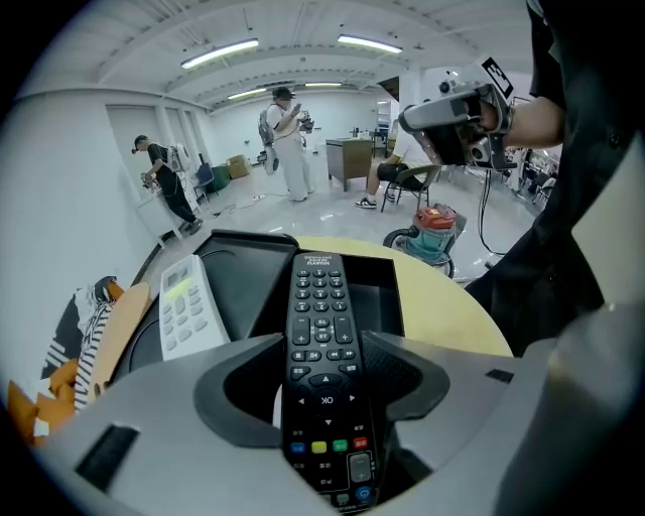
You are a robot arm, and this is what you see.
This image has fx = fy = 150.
How far into the scene is the surface at column 407, row 234, counting from the camera? Round it. Spell it out. One hundred five centimetres
Along the viewing direction, how far away is the surface at column 303, row 337? Round it. Spell it out. Nine centimetres
Find the depth of the surface at column 410, row 203. Round it. Spell it out. One hundred ninety-four centimetres
